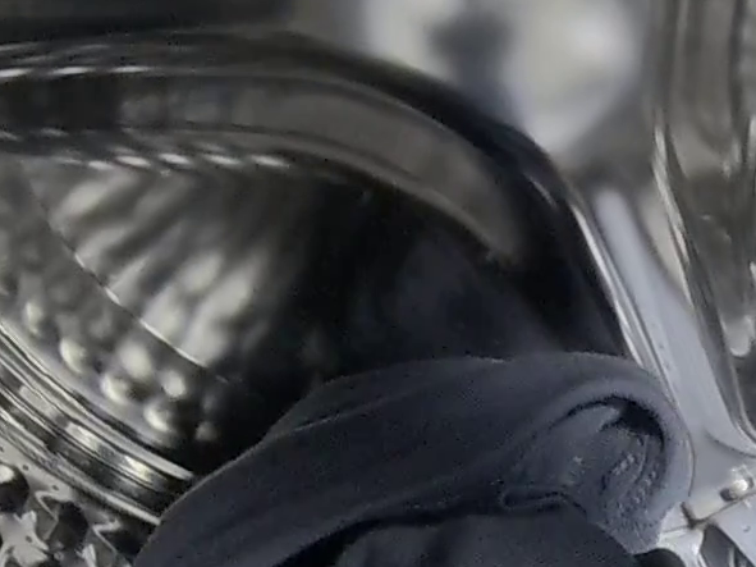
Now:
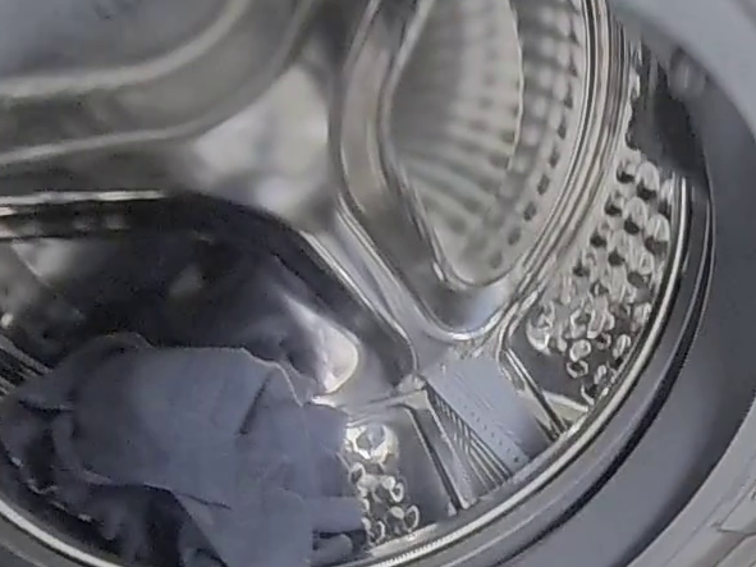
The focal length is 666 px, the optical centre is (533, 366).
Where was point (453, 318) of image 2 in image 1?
out of view
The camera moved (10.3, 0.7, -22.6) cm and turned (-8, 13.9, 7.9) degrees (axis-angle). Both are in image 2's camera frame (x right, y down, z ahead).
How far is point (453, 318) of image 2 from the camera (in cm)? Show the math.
Match in image 1: out of view, so can't triangulate
Estimated depth: about 54.0 cm
